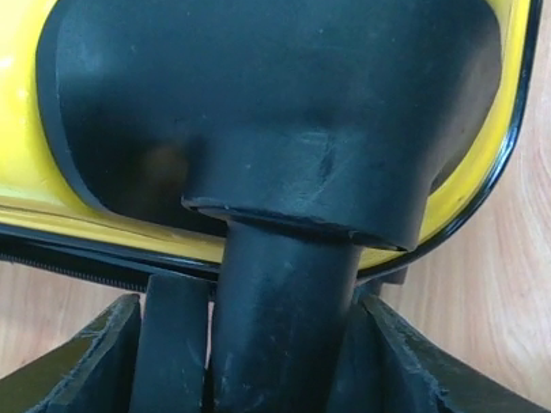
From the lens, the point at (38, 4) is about 10.0 cm away.
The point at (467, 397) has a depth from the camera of 8.5 cm.
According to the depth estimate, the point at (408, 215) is 9.6 cm from the camera.
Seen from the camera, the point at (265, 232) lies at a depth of 9.7 cm.
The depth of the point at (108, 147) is 10.2 cm.
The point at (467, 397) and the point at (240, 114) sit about 5.5 cm from each other.
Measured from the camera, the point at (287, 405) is 9.6 cm away.
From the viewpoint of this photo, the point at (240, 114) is 9.3 cm away.
